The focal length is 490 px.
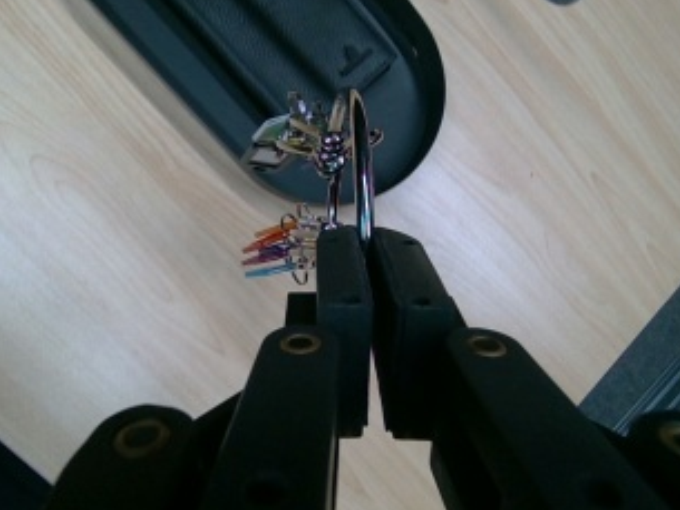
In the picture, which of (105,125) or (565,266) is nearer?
(105,125)

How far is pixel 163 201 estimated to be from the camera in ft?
1.034

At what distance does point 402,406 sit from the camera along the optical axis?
3.27 inches

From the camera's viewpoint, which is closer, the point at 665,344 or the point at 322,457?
the point at 322,457

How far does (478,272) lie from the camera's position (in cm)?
36.4

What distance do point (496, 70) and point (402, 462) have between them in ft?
0.979

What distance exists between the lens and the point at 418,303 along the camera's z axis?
81mm

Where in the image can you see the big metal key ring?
(360, 170)

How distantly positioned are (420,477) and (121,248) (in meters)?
0.265

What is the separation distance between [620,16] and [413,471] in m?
0.387

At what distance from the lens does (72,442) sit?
30.5 centimetres

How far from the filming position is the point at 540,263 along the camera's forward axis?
14.76 inches

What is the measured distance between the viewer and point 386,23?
0.336 meters

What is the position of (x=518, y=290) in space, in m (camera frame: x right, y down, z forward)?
(0.135, 0.027, 0.371)

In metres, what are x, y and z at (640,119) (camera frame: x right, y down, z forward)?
(0.241, -0.109, 0.392)

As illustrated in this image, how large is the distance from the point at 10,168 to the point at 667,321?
1315 millimetres

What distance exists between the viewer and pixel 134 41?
1.010 feet

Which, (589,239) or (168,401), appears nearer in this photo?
(168,401)
